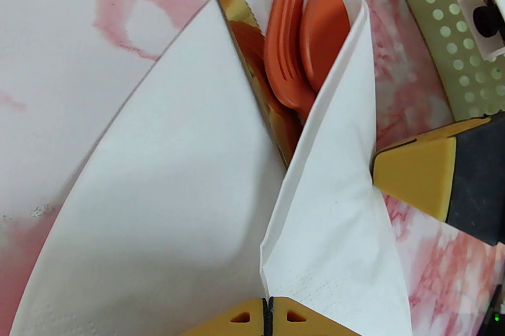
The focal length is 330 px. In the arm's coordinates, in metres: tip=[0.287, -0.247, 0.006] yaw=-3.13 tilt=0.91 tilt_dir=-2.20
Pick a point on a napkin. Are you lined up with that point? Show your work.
Napkin: pixel (152, 246)
Going straight down, the gripper lands at: (241, 297)
Offset right in the image ≈ -0.029 m
Offset up in the image ≈ 0.017 m
Image right, in the arm's axes = (cos(yaw), sin(yaw)) = (cos(-3.13), sin(-3.13)) = (-1.000, -0.012)
Image up, in the arm's axes = (-sin(yaw), cos(yaw)) = (0.012, -1.000)
Move = offset right × image right + offset up × image up = -0.029 × (-1.000, -0.012) + 0.017 × (0.012, -1.000) = (0.029, -0.017) m
Goal = tip + move = (0.287, -0.247) + (0.029, -0.017) = (0.316, -0.264) m
Distance to move = √(0.029² + (-0.017)²) = 0.034 m
Lined up (within 0.02 m)? 0.034 ≥ 0.02, so no
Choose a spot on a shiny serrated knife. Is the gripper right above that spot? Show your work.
Shiny serrated knife: pixel (281, 119)
Going straight down, the gripper lands at: (241, 297)
Offset right in the image ≈ 0.015 m
Offset up in the image ≈ 0.059 m
Image right, in the arm's axes = (cos(yaw), sin(yaw)) = (cos(-3.13), sin(-3.13)) = (-1.000, -0.012)
Image up, in the arm's axes = (-sin(yaw), cos(yaw)) = (0.012, -1.000)
Move = offset right × image right + offset up × image up = 0.015 × (-1.000, -0.012) + 0.059 × (0.012, -1.000) = (-0.014, -0.059) m
Goal = tip + move = (0.287, -0.247) + (-0.014, -0.059) = (0.273, -0.306) m
Distance to move = √((-0.014)² + (-0.059)²) = 0.061 m
Lined up (within 0.02 m)? 0.061 ≥ 0.02, so no
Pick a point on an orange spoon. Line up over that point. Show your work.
Orange spoon: pixel (324, 29)
Going straight down, the gripper lands at: (241, 297)
Offset right in the image ≈ 0.030 m
Offset up in the image ≈ 0.099 m
Image right, in the arm's axes = (cos(yaw), sin(yaw)) = (cos(-3.13), sin(-3.13)) = (-1.000, -0.012)
Image up, in the arm's axes = (-sin(yaw), cos(yaw)) = (0.012, -1.000)
Move = offset right × image right + offset up × image up = 0.030 × (-1.000, -0.012) + 0.099 × (0.012, -1.000) = (-0.029, -0.099) m
Goal = tip + move = (0.287, -0.247) + (-0.029, -0.099) = (0.258, -0.346) m
Distance to move = √((-0.029)² + (-0.099)²) = 0.103 m
Lined up before moving (within 0.02 m)? 0.103 ≥ 0.02, so no
